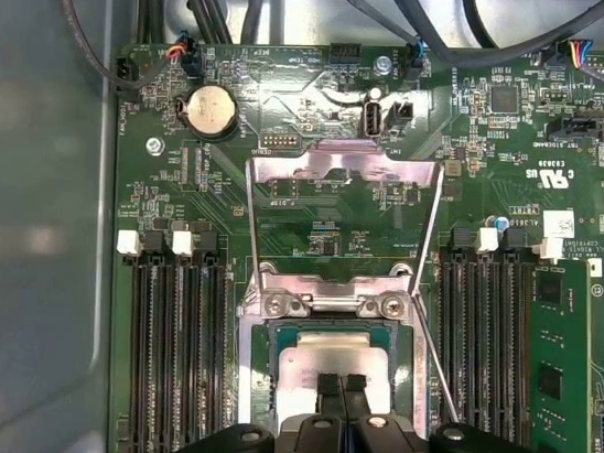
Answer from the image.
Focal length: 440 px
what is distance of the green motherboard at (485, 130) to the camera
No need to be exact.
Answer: From the lens, the green motherboard at (485, 130) is about 18 centimeters away.
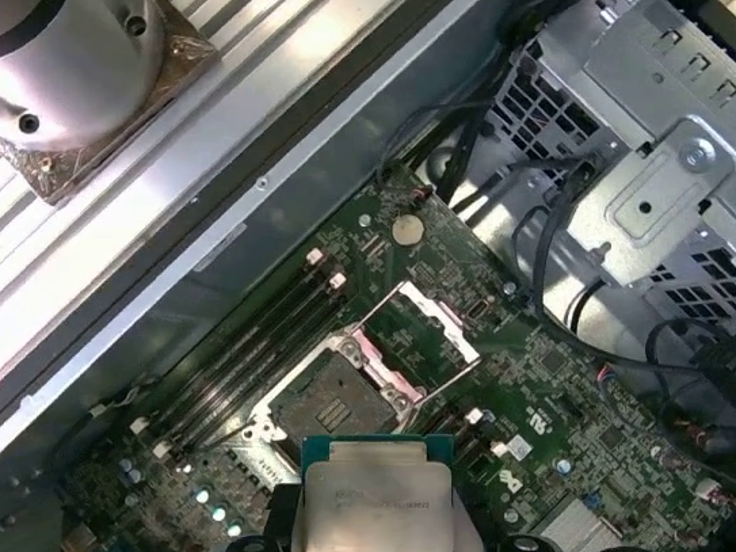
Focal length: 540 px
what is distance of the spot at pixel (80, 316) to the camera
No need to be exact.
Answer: From the lens, the spot at pixel (80, 316) is about 19 centimeters away.
